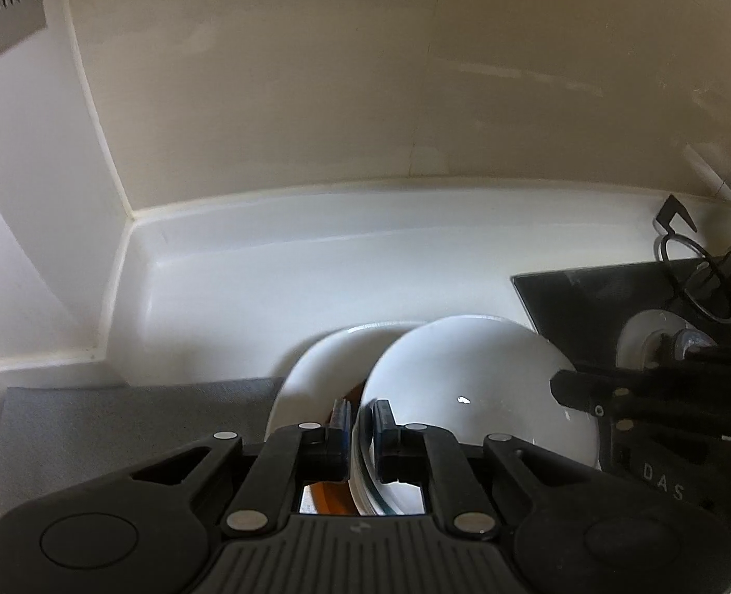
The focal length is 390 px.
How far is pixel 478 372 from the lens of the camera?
6.97 inches

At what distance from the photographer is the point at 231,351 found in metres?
0.29

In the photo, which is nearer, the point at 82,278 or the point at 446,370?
the point at 446,370

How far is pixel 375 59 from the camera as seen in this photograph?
260 mm

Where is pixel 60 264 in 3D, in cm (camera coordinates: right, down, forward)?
(-18.5, -2.2, 18.1)

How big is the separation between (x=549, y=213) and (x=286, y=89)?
1.046ft

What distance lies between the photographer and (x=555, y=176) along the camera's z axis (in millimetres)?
392

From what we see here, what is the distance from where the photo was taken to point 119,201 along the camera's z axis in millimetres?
270

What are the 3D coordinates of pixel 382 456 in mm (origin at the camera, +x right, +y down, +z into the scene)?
(5, 44, 100)

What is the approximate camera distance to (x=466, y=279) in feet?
1.18

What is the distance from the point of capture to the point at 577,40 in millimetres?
258

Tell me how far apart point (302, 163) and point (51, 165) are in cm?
21.0

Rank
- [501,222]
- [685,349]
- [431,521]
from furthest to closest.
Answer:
[501,222]
[685,349]
[431,521]

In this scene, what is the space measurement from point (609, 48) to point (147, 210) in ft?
1.54

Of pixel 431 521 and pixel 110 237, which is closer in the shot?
pixel 431 521

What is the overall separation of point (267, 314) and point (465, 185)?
227 millimetres

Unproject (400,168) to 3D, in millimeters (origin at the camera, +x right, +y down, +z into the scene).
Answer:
(32, -122, 350)

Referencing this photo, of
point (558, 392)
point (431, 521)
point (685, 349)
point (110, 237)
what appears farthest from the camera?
point (685, 349)

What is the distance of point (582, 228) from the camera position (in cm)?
42.8

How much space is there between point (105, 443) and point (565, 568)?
28.8 centimetres

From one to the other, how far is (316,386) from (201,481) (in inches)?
6.92

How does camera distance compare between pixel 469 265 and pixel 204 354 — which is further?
pixel 469 265

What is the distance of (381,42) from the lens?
249mm
